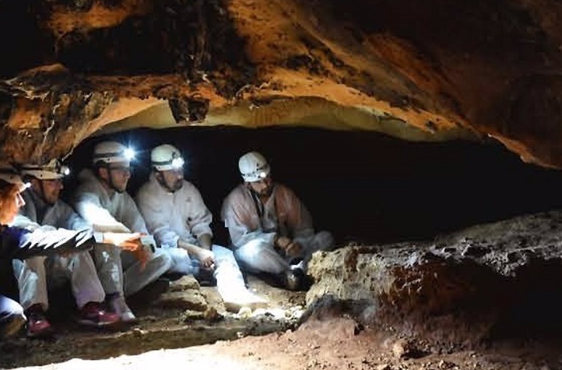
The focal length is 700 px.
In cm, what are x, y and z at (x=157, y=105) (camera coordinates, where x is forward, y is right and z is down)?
(997, -176, -113)

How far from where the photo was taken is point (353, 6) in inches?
159

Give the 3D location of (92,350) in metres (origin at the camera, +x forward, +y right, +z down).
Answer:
(6.35, -1.73, 1.52)

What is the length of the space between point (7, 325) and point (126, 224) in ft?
11.7

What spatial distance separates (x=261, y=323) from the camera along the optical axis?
7523 millimetres

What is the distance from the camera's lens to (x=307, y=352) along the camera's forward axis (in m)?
5.67

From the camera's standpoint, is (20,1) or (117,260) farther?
(117,260)

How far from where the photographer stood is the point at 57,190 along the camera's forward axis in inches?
323

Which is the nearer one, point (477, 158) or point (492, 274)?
point (492, 274)

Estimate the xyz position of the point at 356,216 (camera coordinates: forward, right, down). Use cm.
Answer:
(1208, 128, 55)

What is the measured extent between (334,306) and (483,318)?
54.0 inches

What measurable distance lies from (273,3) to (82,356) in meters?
3.45

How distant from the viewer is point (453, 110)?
4.17 metres

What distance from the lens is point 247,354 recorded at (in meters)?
5.75

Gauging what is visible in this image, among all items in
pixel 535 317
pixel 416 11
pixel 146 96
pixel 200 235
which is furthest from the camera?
pixel 200 235

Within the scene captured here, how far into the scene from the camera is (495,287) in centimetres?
567

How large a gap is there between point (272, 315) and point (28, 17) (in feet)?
13.6

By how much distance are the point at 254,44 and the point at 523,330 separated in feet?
10.1

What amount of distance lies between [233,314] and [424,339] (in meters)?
3.08

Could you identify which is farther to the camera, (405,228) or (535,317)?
(405,228)

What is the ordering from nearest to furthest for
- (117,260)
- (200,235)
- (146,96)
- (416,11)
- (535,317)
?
(416,11), (535,317), (146,96), (117,260), (200,235)

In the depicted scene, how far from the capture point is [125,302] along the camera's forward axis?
8.24m

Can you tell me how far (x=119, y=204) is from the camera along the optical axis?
9.25m
